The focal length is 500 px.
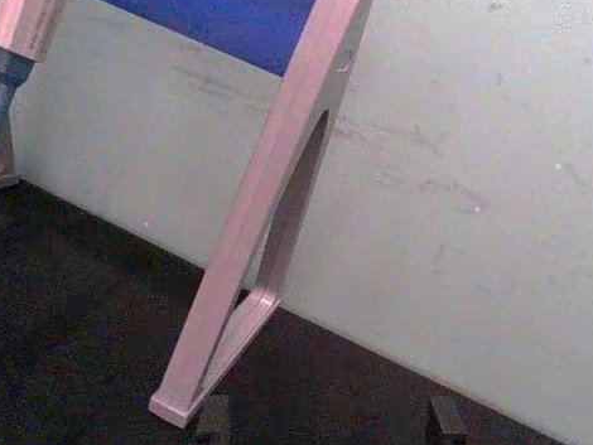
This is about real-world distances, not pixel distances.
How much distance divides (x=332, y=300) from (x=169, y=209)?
0.563 ft

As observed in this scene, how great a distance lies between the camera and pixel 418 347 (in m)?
0.43

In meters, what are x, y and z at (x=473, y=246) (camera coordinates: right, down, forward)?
(0.141, 0.019, 0.391)

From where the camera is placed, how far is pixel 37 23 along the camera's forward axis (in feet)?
0.90

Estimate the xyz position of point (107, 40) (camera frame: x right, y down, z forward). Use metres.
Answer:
(-0.160, -0.154, 0.434)

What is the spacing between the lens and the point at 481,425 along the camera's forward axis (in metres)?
0.39

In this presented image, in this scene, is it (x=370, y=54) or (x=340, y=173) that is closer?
(x=370, y=54)

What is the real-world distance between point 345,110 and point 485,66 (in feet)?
0.34

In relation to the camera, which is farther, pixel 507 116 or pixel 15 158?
pixel 15 158

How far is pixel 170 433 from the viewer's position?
0.29 meters

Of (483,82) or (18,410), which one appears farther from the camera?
(483,82)

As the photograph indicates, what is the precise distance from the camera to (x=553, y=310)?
38.6 cm

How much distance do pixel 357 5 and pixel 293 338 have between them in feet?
0.86

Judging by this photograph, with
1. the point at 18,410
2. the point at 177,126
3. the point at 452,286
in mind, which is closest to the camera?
the point at 18,410

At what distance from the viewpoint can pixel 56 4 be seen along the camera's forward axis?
10.98 inches

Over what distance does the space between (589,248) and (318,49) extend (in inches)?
10.20

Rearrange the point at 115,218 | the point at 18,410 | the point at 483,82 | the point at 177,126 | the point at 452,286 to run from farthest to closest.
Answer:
the point at 115,218, the point at 177,126, the point at 452,286, the point at 483,82, the point at 18,410

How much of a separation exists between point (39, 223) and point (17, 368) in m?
0.18

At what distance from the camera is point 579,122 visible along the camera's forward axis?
0.35 metres

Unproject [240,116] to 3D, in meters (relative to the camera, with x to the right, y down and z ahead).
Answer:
(-0.046, -0.087, 0.419)

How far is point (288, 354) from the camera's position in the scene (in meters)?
0.39

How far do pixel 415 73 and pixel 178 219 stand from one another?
243 mm

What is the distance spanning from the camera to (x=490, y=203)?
37.8cm
